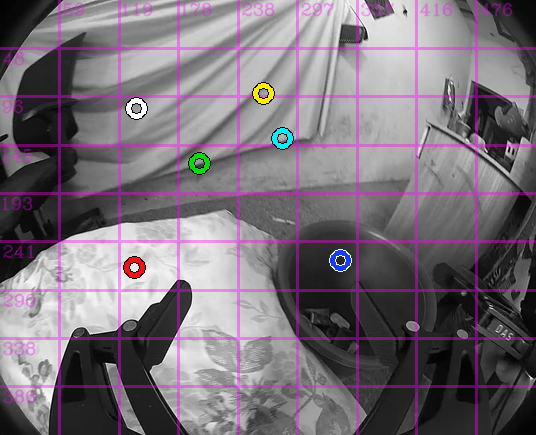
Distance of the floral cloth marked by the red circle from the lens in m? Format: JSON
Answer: {"answer_m": 0.193}
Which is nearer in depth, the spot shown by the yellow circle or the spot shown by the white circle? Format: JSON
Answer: {"answer": "spot shown by the white circle"}
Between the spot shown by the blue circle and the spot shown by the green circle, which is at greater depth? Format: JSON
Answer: {"answer": "spot shown by the green circle"}
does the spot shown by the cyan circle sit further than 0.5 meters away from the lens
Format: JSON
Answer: {"answer": true}
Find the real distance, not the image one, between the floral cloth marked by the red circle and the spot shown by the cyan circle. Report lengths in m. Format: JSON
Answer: {"answer_m": 0.985}
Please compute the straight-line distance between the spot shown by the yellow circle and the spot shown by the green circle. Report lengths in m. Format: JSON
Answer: {"answer_m": 0.448}
